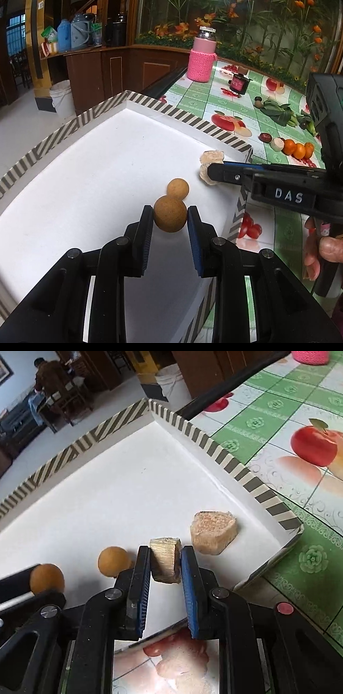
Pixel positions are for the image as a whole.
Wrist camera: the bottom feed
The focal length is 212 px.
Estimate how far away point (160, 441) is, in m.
0.232
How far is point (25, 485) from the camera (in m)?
0.229
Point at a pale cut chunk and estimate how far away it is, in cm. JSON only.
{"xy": [166, 559], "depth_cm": 11.5}
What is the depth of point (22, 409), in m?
3.444
